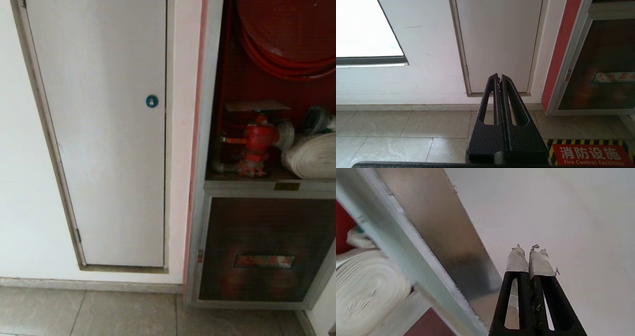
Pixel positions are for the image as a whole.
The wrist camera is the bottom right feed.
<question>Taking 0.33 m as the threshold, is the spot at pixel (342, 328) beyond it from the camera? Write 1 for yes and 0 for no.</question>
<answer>1</answer>
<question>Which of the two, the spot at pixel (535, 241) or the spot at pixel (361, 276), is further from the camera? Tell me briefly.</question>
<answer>Farther: the spot at pixel (361, 276)</answer>
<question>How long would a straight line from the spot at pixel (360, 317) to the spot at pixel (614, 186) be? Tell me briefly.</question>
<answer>It comes to 0.700 m.</answer>
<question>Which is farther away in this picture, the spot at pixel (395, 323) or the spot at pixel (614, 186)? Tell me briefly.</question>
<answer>The spot at pixel (395, 323) is the more distant one.</answer>
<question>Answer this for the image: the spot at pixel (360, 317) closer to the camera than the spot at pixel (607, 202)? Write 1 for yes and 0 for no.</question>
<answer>0</answer>
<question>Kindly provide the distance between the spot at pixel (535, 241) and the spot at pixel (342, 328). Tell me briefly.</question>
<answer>Close to 0.590 m.</answer>
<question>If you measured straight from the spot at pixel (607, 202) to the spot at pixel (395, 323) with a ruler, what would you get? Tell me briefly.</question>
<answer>Just about 0.662 m.</answer>
